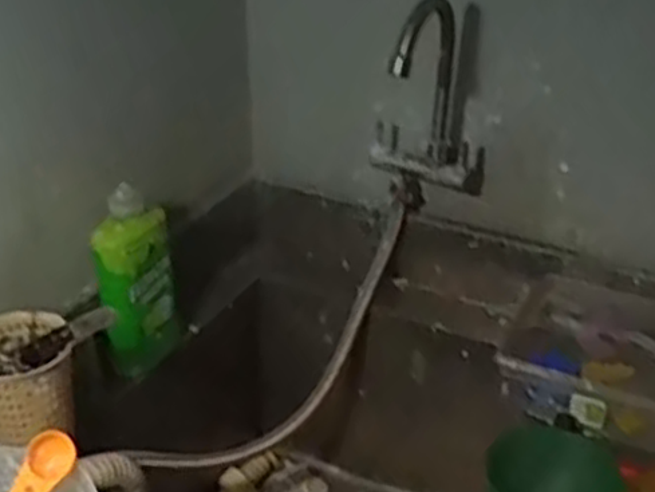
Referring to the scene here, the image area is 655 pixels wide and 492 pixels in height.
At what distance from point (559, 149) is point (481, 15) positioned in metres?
0.180

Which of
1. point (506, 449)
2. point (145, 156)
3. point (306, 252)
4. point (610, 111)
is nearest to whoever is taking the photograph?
point (506, 449)

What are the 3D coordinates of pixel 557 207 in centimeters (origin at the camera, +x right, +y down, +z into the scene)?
(27.2, -4.6, 108.2)

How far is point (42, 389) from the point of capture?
0.842 meters

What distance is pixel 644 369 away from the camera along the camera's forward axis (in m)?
0.999

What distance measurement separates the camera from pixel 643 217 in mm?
1034

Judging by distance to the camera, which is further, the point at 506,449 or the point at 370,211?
the point at 370,211

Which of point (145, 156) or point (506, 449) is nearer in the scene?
point (506, 449)

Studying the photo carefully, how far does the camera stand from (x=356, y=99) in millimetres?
1151

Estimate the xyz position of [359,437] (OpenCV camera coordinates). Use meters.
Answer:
(0.044, 0.260, 1.257)

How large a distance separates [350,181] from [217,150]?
0.575 feet

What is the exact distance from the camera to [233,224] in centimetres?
128.2

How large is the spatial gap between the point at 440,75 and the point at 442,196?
0.173 metres

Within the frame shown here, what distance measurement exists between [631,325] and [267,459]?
50.6 centimetres

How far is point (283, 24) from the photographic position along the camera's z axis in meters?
1.153

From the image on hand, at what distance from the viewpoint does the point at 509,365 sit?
94.9 centimetres

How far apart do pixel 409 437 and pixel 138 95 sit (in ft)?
1.814

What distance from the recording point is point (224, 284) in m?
1.180

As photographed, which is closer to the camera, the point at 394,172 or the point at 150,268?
the point at 150,268

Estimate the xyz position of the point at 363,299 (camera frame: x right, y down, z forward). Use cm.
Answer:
(4.4, 6.5, 113.1)

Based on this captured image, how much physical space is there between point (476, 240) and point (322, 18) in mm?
327

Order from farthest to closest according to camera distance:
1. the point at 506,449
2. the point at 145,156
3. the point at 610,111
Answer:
the point at 145,156 > the point at 610,111 > the point at 506,449

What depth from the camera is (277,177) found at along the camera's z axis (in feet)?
4.122
